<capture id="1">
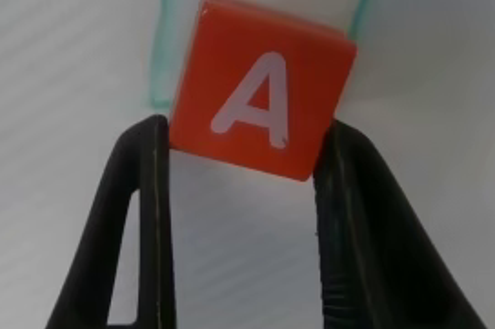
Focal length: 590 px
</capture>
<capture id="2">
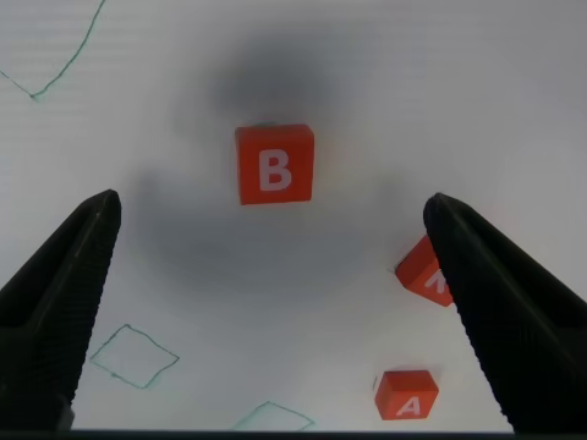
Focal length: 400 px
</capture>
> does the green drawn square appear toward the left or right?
left
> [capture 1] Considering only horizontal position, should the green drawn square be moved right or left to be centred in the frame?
right
